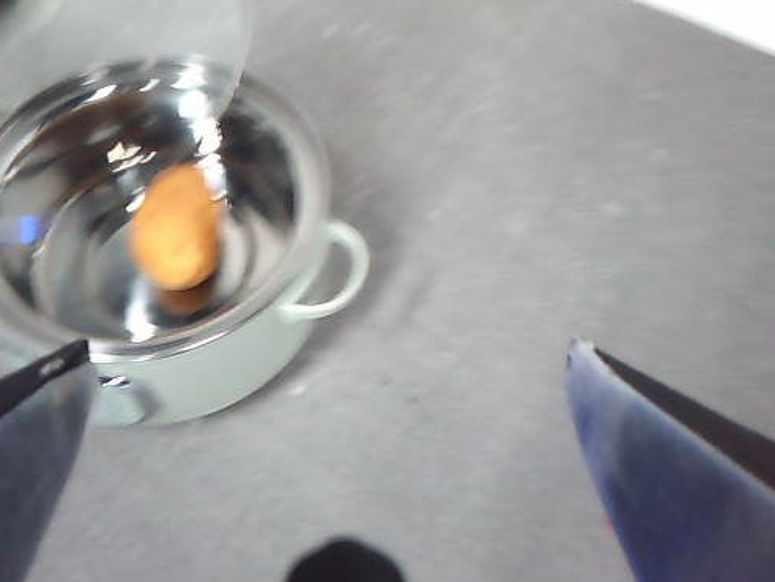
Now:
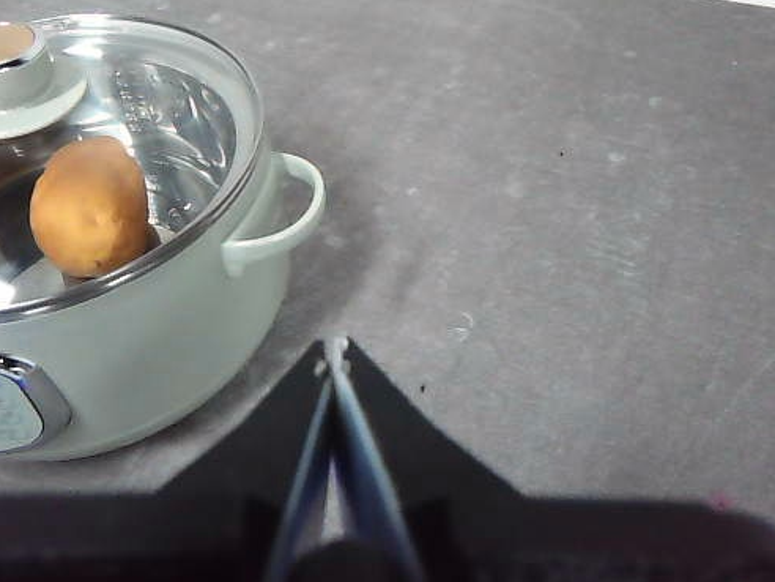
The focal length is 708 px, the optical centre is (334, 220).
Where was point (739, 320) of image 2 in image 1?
[667, 380]
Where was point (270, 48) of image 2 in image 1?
[329, 34]
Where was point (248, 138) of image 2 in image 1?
[308, 216]
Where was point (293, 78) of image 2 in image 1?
[347, 73]
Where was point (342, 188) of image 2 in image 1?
[375, 203]
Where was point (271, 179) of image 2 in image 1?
[323, 251]
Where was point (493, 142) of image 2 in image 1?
[511, 175]
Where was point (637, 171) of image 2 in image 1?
[625, 225]
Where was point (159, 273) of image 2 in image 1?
[235, 334]
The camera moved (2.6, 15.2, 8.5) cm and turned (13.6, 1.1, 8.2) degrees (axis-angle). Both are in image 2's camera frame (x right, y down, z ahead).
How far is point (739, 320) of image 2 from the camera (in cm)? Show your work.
Same point in image 1: (667, 380)
Lens distortion: small
Without the rotation = (667, 380) rotated by (-13.6, -1.1, -8.2) degrees = (709, 513)
Disparity in y = 513 - 320 = 193 px
Pixels from centre = 513 - 220 = 293 px
Depth = (focal length * move down - pixels from centre * move ahead) / disparity = (708 * 15.2 - 293 * 8.5) / 193 = (10761.6 - 2490.5) / 193 = 8271.1 / 193 = 42.9 cm
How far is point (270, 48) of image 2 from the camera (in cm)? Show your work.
Same point in image 1: (329, 34)
Lens distortion: small
Without the rotation = (329, 34) rotated by (-13.6, -1.1, -8.2) degrees = (302, 209)
Disparity in y = 209 - 48 = 161 px
Pixels from centre = 209 - 220 = -11 px
Depth = (focal length * move down - pixels from centre * move ahead) / disparity = (708 * 15.2 - (-11) * 8.5) / 161 = (10761.6 - (-93.5)) / 161 = 10855.1 / 161 = 67.4 cm
